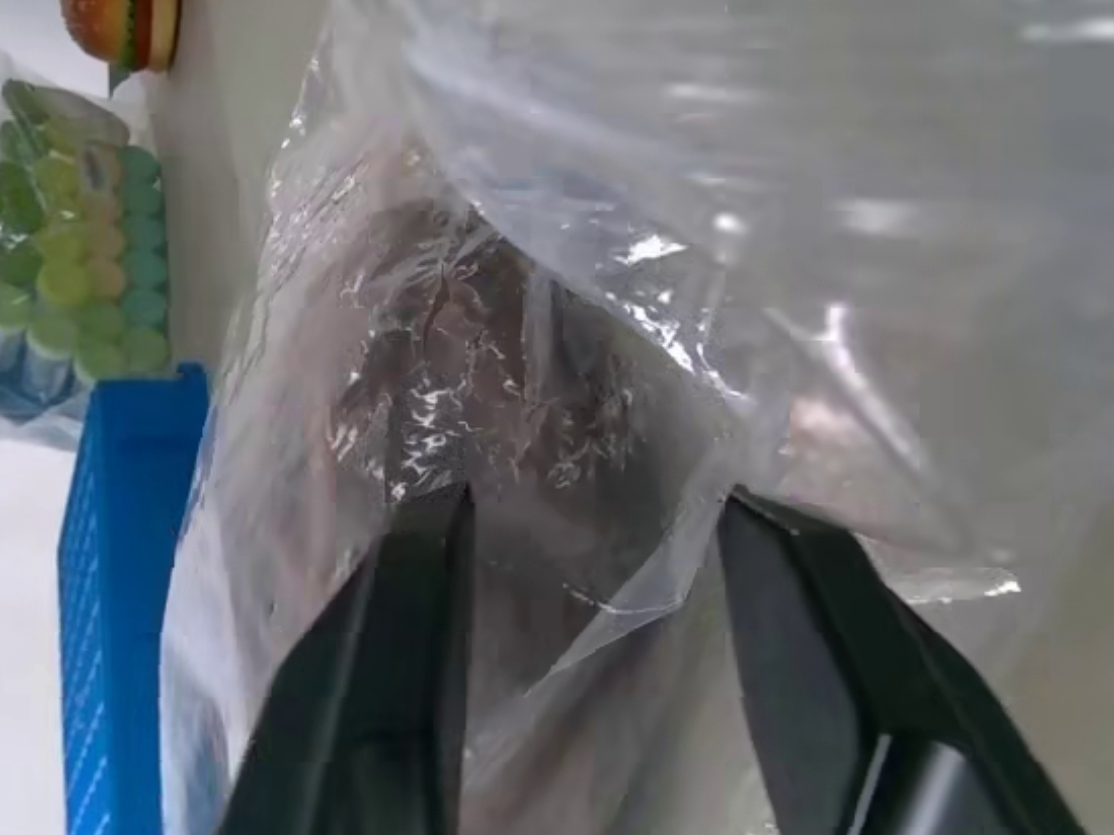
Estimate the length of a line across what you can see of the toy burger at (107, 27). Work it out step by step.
Real size ~ 7.1 cm
Endpoints: (67, 27), (177, 27)
Apparent size = 177 - 67 = 110 px
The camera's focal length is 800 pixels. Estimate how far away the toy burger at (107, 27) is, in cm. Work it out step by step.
Distance = focal length * real size / apparent size = 800 * 7.1 / 110 = 51.6 cm
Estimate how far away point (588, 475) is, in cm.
12.4
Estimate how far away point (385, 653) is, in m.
0.07
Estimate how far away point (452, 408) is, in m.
0.13
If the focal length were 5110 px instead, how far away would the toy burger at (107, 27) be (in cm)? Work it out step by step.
Distance = focal length * real size / apparent size = 5110 * 7.1 / 110 = 329.8 cm
